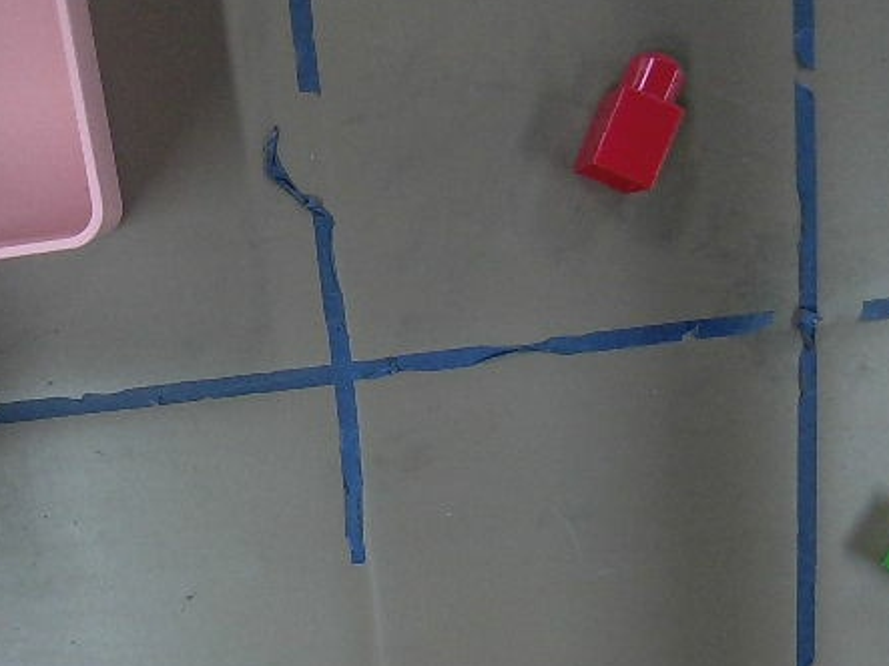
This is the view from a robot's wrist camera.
From this photo, how wide is the red block at [631, 125] (inches)? Digits only.
1.5
How far does the camera sit from the red block at [631, 125] (inches)? Digits only.
16.6
